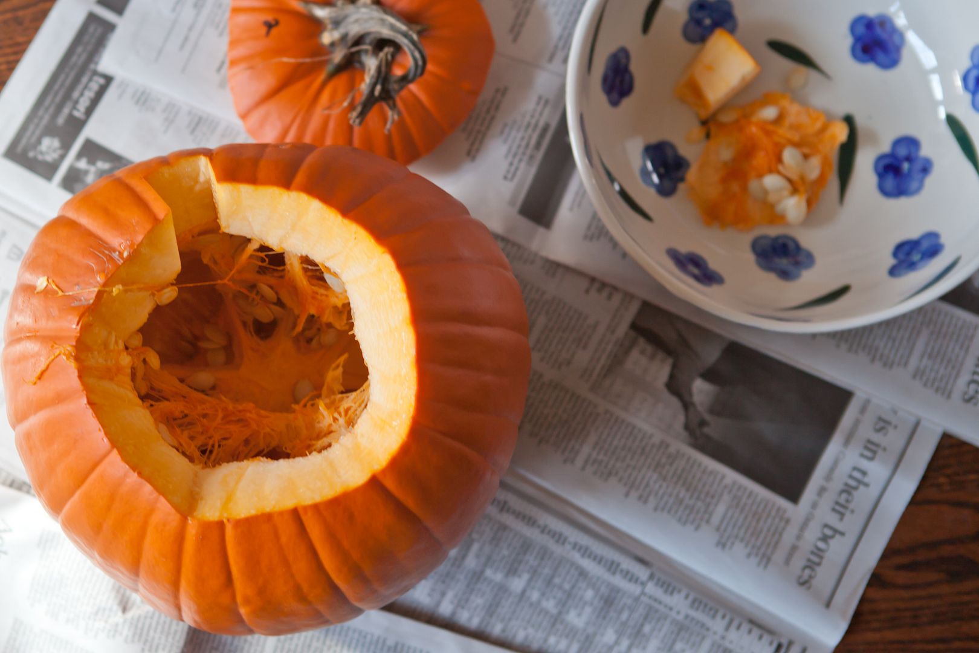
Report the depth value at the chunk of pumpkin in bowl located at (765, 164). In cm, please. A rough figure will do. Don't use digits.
Fifty-two centimetres.
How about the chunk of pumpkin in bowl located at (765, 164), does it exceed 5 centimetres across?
Yes.
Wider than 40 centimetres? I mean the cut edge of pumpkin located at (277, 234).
No.
